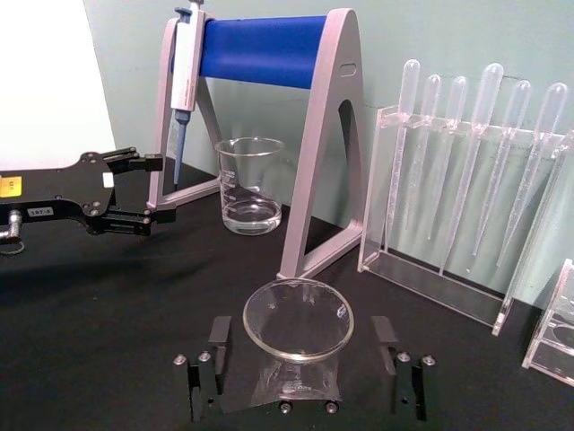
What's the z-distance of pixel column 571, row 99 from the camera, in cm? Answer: Maybe 29.1 centimetres.
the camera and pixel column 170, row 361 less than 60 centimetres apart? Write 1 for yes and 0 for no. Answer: 1
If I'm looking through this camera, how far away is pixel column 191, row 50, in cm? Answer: 42.9 centimetres, roughly.
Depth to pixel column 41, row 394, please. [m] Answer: About 0.270 metres.
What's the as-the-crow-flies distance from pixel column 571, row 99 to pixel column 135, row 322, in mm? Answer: Close to 433 millimetres.
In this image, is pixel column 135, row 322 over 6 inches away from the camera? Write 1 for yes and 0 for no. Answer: 1
